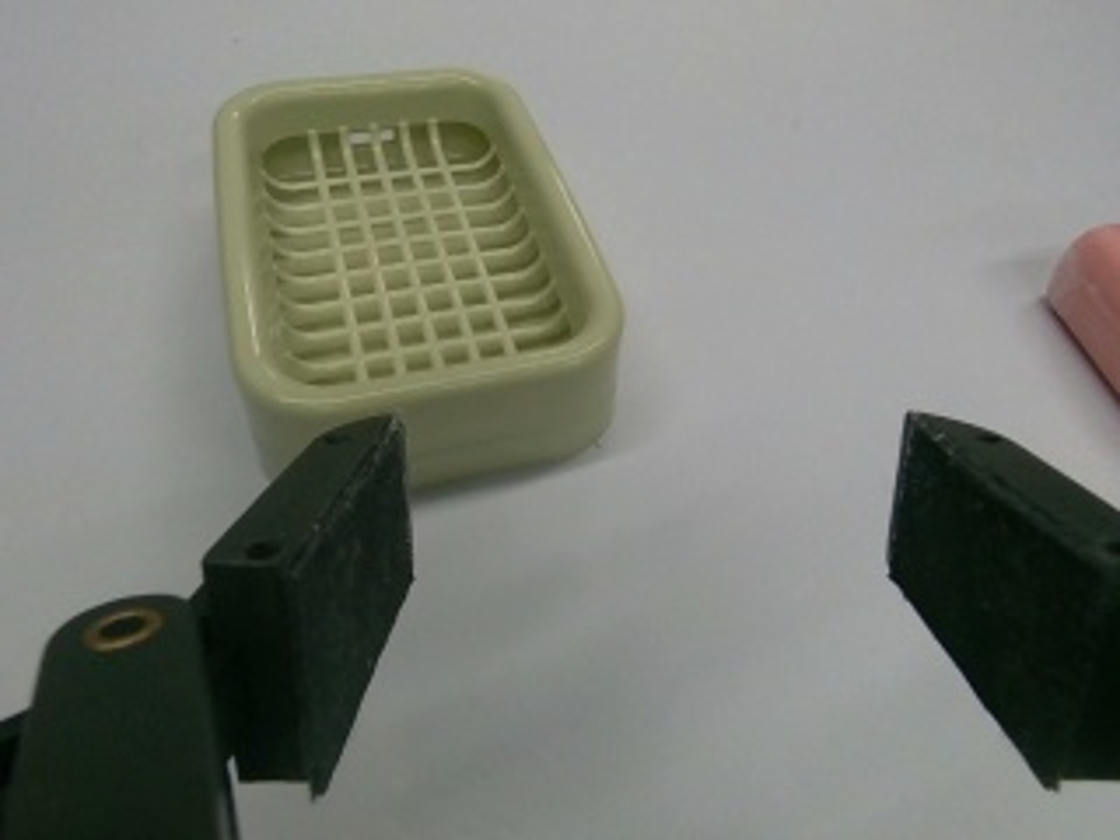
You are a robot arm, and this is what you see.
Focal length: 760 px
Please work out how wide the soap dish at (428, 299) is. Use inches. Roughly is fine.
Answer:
3 inches
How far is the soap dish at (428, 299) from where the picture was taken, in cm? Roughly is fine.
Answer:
19 centimetres
